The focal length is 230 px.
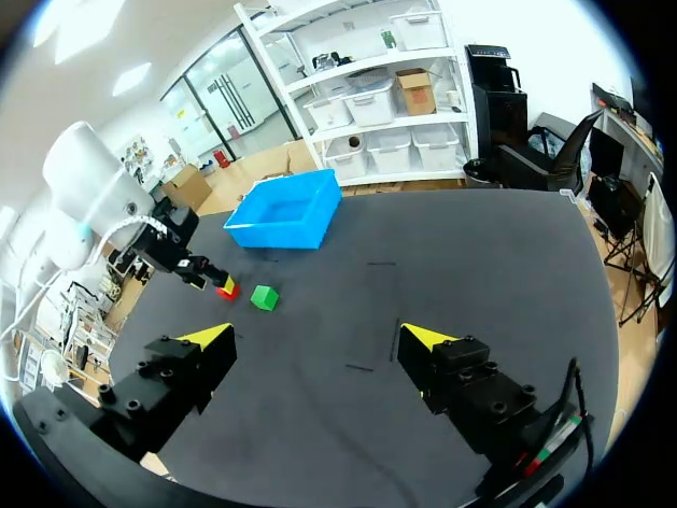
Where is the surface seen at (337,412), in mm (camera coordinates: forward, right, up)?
(221, 1, -187)

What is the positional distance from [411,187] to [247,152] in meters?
3.288

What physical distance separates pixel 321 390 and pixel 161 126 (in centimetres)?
549.7

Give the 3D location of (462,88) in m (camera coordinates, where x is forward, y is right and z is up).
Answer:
(1.026, 0.829, 1.064)

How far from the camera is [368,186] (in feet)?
5.447

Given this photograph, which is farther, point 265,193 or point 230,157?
point 230,157

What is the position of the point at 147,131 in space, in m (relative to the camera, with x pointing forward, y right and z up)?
(2.940, -3.918, 2.533)

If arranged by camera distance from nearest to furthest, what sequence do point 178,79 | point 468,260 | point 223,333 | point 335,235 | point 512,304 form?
point 223,333
point 512,304
point 468,260
point 335,235
point 178,79

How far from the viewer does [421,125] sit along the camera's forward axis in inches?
52.27

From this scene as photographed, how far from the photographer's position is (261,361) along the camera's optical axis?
29.9 centimetres

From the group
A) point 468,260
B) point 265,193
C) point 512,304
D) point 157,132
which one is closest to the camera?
point 512,304

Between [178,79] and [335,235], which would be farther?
[178,79]

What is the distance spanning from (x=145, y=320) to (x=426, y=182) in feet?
5.708

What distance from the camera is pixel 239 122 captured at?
3.150 meters

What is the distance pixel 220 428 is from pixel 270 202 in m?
0.531

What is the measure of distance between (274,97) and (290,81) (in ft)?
1.439

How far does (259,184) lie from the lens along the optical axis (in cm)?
54.2

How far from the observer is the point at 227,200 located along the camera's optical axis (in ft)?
8.158

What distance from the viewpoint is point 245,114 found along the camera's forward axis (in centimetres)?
303.3

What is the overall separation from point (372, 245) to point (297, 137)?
3.420 meters

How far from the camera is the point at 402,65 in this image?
3.681 feet

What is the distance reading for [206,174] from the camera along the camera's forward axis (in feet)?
12.425

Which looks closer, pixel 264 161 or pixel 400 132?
pixel 400 132
